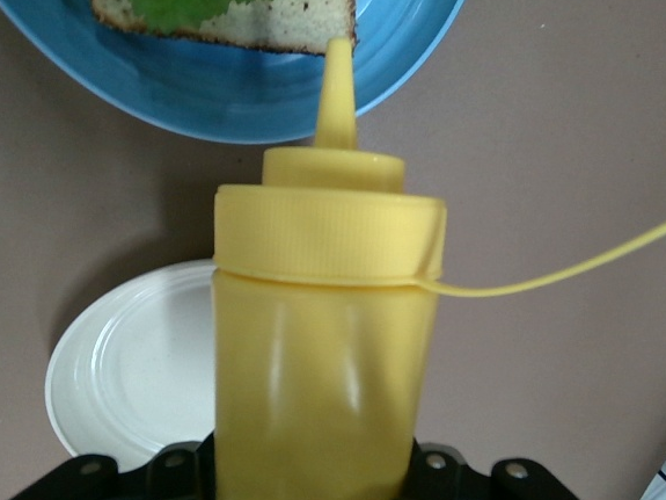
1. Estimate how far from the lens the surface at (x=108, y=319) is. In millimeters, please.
245 millimeters
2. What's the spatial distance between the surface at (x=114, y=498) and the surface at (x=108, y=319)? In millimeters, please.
160 millimeters
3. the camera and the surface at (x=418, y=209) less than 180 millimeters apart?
Yes
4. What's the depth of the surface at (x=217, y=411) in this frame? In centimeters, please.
10.1 centimeters
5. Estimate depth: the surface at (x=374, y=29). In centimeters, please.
20.7 centimeters
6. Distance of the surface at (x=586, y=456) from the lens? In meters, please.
0.435 meters
